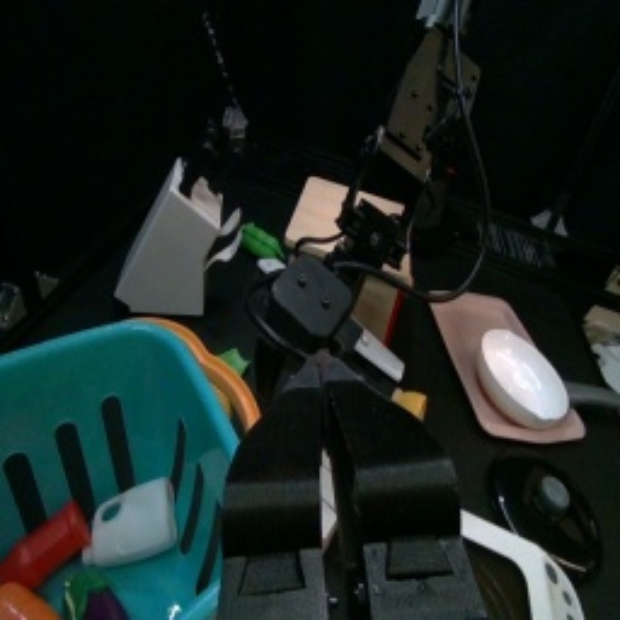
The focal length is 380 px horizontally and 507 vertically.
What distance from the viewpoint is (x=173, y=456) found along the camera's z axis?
30.6 cm

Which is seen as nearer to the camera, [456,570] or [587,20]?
[456,570]

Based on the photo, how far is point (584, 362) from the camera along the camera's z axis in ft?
1.889

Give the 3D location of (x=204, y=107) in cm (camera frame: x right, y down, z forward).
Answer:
(-21.9, -31.9, 78.0)

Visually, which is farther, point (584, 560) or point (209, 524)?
point (584, 560)

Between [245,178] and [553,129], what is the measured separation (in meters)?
0.619

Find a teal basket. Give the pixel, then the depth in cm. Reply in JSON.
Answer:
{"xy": [110, 449], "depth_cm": 30.4}

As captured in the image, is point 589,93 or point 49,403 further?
point 589,93

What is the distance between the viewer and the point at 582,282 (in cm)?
71.4

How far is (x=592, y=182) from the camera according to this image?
0.755 meters

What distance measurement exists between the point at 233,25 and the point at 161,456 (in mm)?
760

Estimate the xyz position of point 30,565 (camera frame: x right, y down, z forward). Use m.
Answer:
(-0.201, 0.136, 0.270)

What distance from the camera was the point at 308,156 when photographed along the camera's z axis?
0.876 meters

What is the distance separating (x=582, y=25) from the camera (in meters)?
0.668

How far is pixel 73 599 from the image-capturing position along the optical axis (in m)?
0.267

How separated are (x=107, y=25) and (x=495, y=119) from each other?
698 mm

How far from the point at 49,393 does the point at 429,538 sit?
0.933 feet

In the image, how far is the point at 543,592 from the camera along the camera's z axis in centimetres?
30.1
